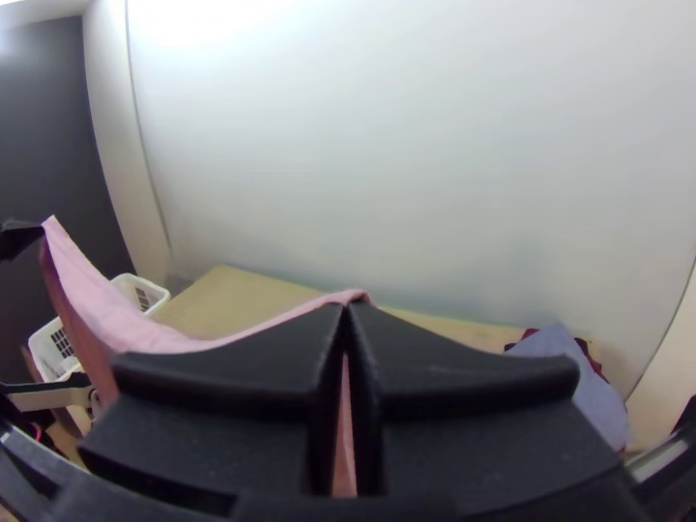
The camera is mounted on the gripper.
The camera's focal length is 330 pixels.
**Tell me: point (434, 342) or point (264, 66), which is nearer the camera?**
I'd say point (434, 342).

**Depth to point (543, 170), please. In centimeters, please.**
Somewhere near 59.2 centimetres.

**Need the farther of point (591, 91) and point (381, 89) from the camera.**
It would be point (381, 89).

**How much is the distance from point (420, 43) to point (455, 258) in centimeters?**
It comes to 50.7 centimetres.

**camera to point (455, 258) distance pls
In centimeters, please.**
Roughly 78.5 centimetres.

